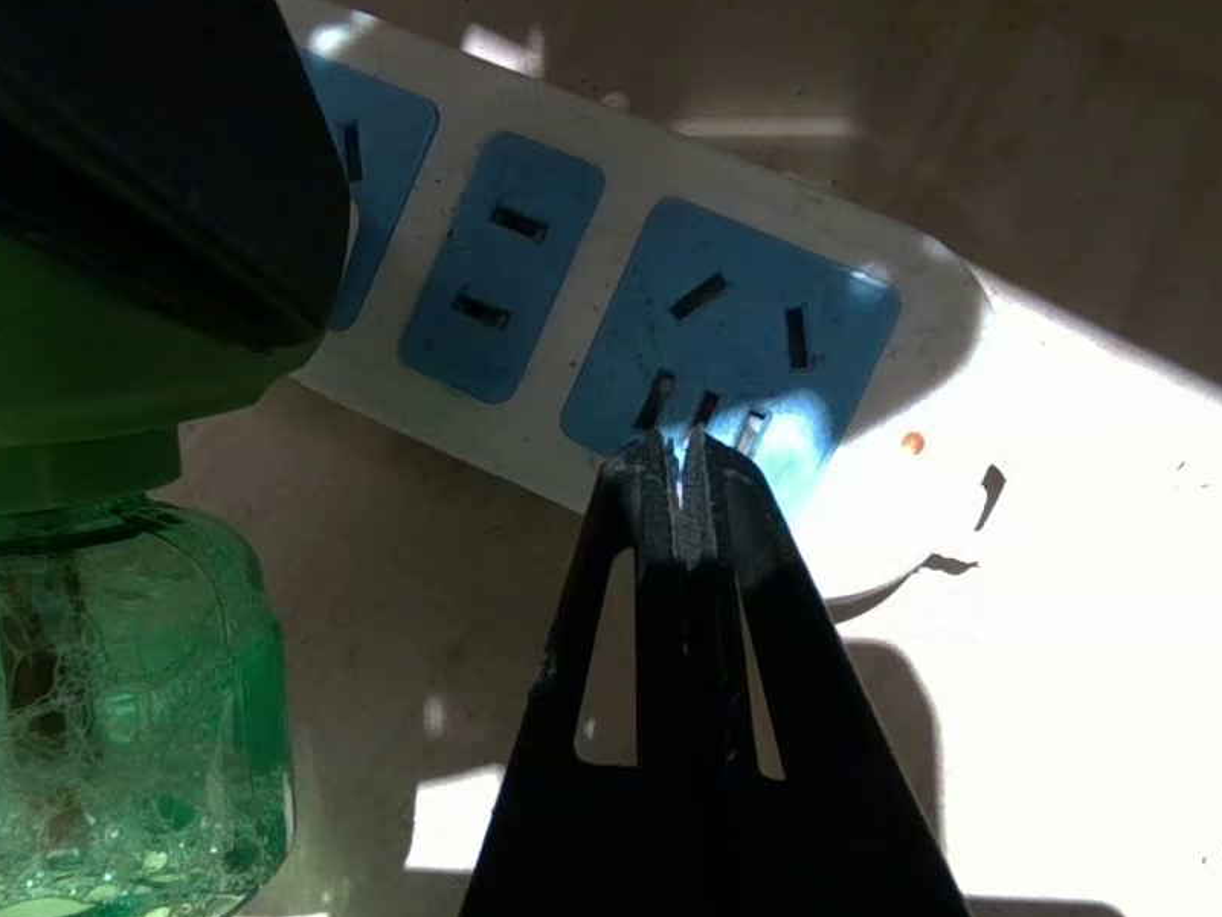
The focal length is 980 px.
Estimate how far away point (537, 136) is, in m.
0.12
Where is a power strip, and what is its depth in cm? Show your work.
Location: (611, 286)
Endpoints: (534, 490), (671, 132)
Span in pixels = √((671 − 534)² + (490 − 132)²) = 383 px
Physical span ≈ 4.8 cm
Depth = focal length × physical span ÷ span in pixels = 980 × 4.8 ÷ 383 = 12.3 cm
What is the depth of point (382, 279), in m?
0.13
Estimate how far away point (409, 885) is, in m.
0.12
